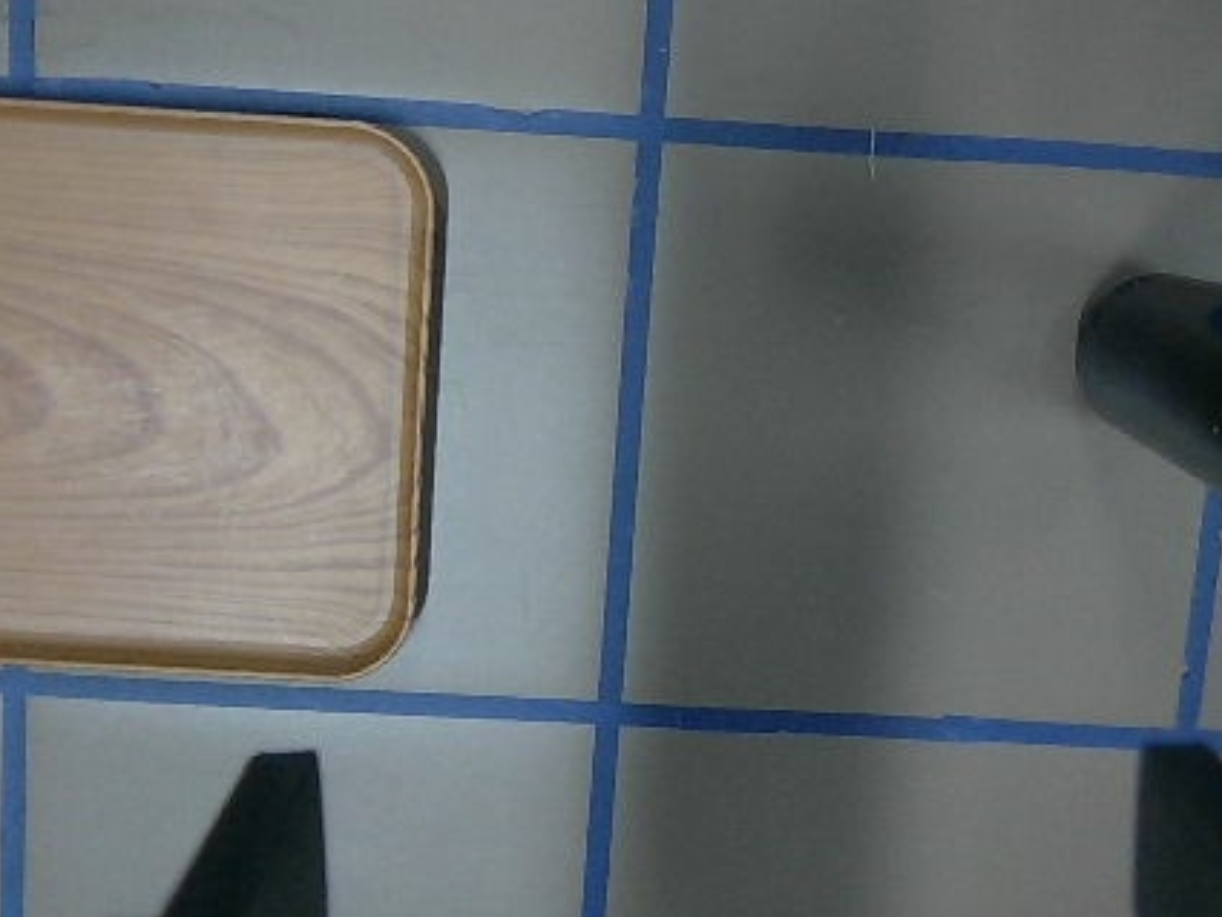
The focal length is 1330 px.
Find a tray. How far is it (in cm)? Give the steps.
Position in the image: (64, 380)
Opposite edges: (38, 659), (68, 105)
Span in the image = √((68 − 38)² + (659 − 105)²) = 555 px
True span ≈ 22.3 cm
Distance from the camera = focal length × true span / span in the image = 1330 × 22.3 / 555 = 53.4 cm
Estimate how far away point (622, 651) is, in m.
0.545
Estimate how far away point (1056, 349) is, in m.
0.533
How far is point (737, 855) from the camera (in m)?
0.557
